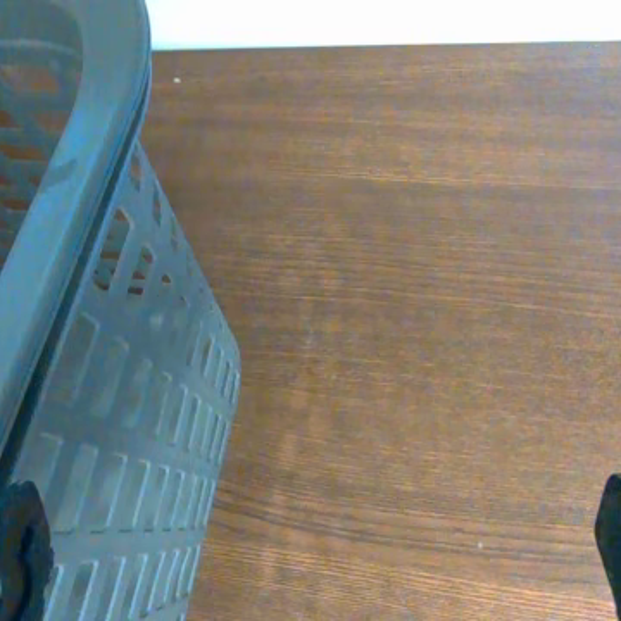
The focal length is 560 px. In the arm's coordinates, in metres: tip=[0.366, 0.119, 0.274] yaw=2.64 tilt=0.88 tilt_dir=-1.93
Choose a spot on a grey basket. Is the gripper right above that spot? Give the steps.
Grey basket: at (4, 345)
Spot straight below the gripper: (398, 542)
Offset right in the image ≈ -0.068 m
Offset up in the image ≈ 0.033 m
Image right, in the arm's axes = (cos(yaw), sin(yaw)) = (cos(2.64), sin(2.64)) = (-0.877, 0.481)
Image up, in the arm's axes = (-sin(yaw), cos(yaw)) = (-0.481, -0.877)
Move = offset right · image right + offset up · image up = -0.068 · (-0.877, 0.481) + 0.033 · (-0.481, -0.877) = (0.044, -0.062) m
Goal = tip + move = (0.366, 0.119) + (0.044, -0.062) = (0.410, 0.057) m
Length of the move = √(0.044² + (-0.062)²) = 0.076 m
Lined up (within 0.02 m)? 0.076 ≥ 0.02, so no
